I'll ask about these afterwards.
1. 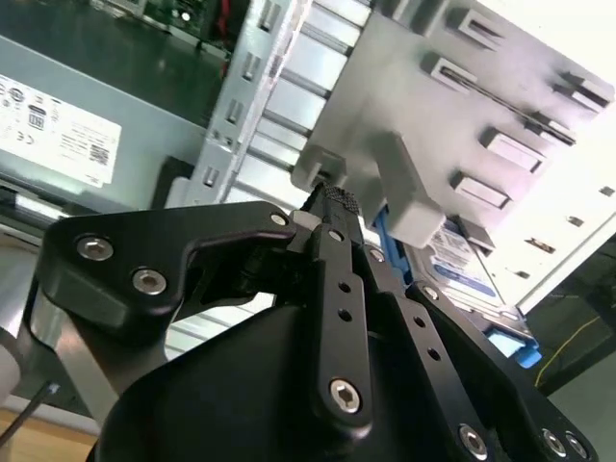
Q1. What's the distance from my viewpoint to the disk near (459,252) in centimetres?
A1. 33.2 cm.

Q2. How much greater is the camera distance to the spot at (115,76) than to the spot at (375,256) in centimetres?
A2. 7.4 cm.

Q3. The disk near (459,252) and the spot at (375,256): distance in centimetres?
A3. 23.5 cm.

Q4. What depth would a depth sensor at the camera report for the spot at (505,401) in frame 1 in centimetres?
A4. 8.9 cm.

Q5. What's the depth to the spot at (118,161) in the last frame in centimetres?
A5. 21.0 cm.

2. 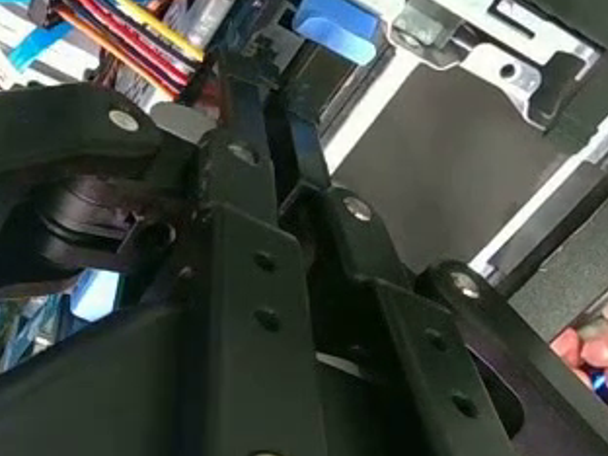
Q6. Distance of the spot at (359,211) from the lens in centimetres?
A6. 13.4 cm.

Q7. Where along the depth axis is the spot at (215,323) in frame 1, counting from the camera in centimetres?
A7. 49.2 cm.

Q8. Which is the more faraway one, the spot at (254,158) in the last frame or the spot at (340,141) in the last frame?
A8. The spot at (340,141) in the last frame.

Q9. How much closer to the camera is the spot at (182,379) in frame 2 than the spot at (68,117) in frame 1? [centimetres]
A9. 12.1 cm.

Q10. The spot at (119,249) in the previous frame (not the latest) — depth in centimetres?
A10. 7.5 cm.

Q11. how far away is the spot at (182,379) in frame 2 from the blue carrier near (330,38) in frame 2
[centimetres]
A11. 9.2 cm.

